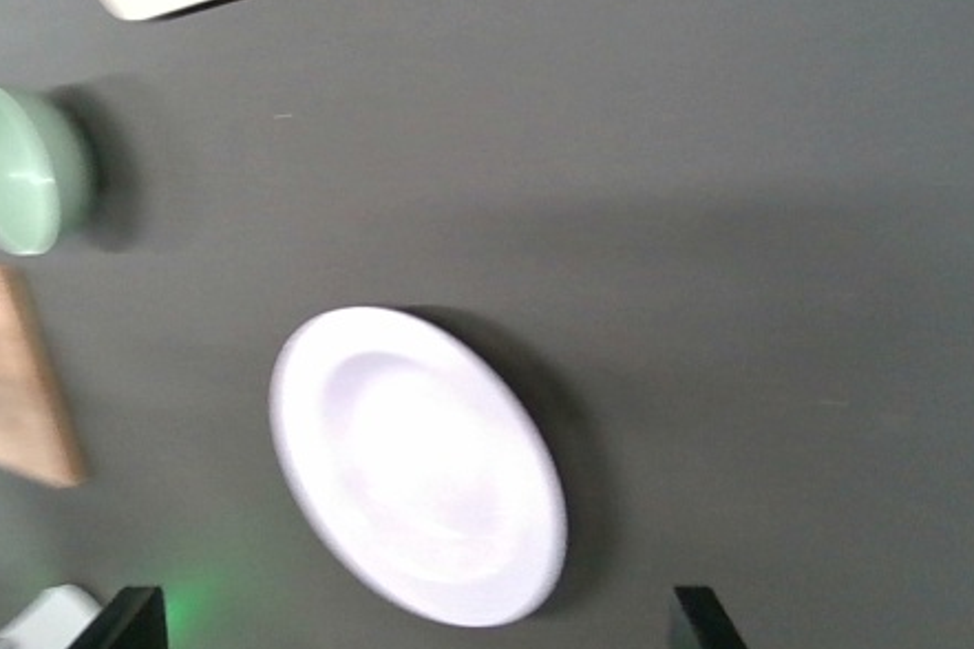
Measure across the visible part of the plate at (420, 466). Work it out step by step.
True span ≈ 22.1 cm
Edge pixels: (303, 327), (536, 611)
Span in pixels = √((536 − 303)² + (611 − 327)²) = 367 px
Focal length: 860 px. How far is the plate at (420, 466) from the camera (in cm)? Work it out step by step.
Depth = focal length × true span ÷ span in pixels = 860 × 22.1 ÷ 367 = 51.8 cm
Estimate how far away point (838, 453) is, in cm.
39.9
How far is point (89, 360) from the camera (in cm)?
78.7
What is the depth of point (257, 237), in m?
0.59
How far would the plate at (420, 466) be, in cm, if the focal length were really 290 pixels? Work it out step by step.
Depth = focal length × true span ÷ span in pixels = 290 × 22.1 ÷ 367 = 17.5 cm
